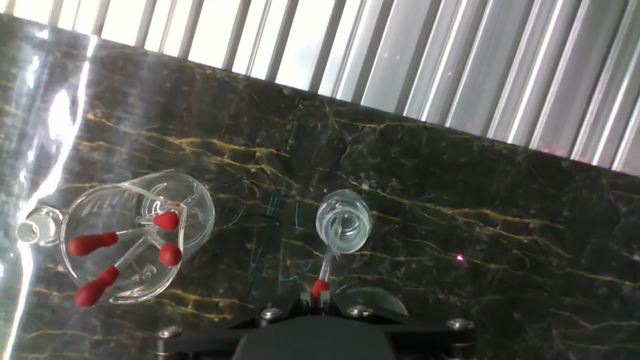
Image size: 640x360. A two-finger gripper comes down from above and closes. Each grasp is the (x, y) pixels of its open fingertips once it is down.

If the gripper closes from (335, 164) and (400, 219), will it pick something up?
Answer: No

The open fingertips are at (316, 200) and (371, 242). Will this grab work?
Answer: Yes

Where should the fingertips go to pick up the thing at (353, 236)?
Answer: [[305, 226], [380, 214]]

